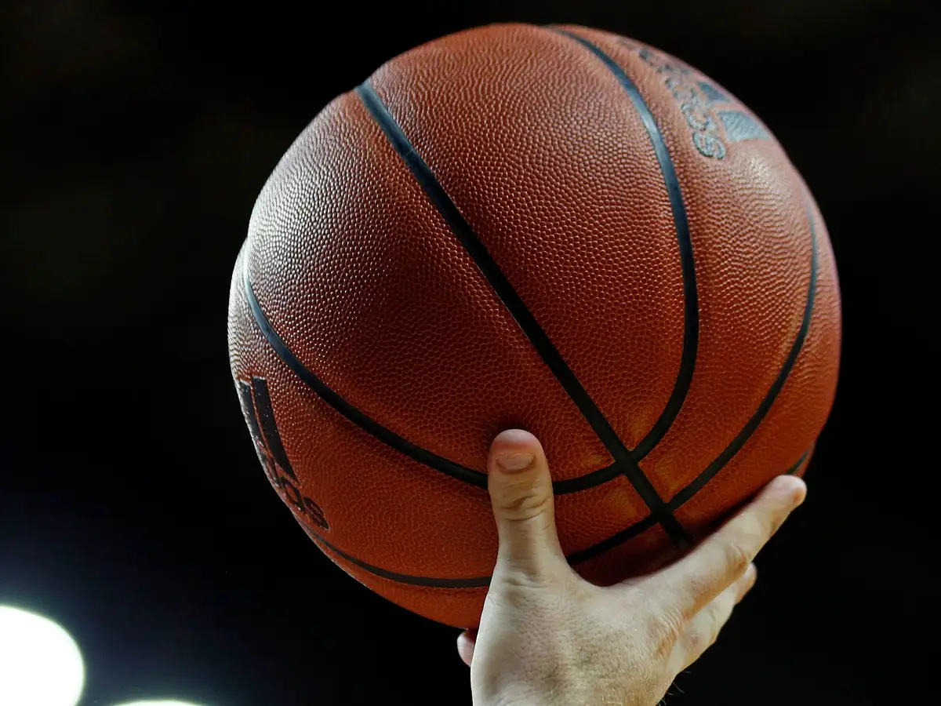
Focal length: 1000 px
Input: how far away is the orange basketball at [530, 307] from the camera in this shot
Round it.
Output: Roughly 38 cm
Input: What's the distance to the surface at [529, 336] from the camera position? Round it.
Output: Roughly 38 cm
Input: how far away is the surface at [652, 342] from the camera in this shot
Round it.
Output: Roughly 38 cm
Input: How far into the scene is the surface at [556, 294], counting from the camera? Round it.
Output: Roughly 38 cm
